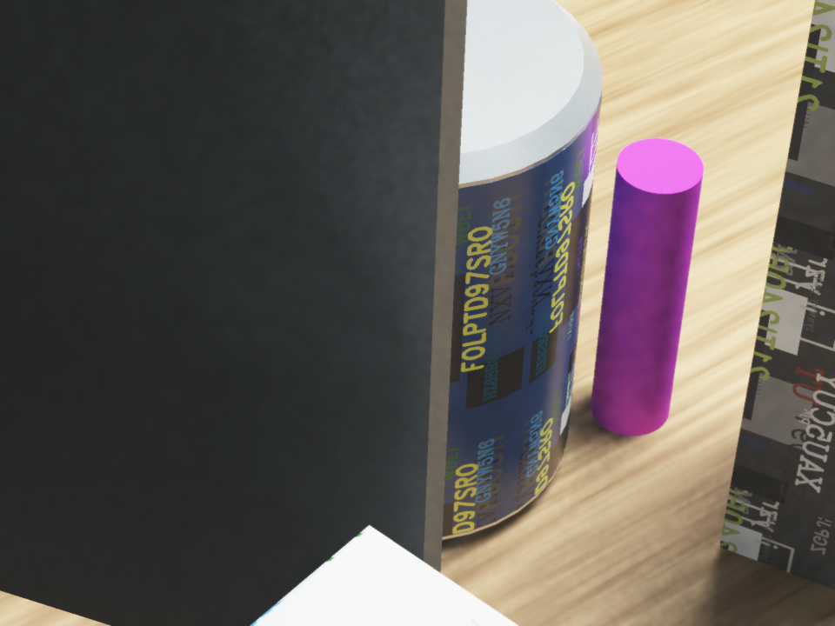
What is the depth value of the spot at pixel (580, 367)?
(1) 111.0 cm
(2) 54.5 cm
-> 2
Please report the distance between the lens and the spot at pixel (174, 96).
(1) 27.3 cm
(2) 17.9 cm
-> 1
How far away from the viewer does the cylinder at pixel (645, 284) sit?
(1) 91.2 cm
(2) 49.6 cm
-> 2
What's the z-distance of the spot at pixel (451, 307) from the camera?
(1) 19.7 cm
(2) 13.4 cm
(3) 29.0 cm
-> 3
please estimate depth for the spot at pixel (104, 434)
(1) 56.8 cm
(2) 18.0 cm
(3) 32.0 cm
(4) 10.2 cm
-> 3
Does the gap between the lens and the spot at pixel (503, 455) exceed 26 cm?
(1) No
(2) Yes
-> 2
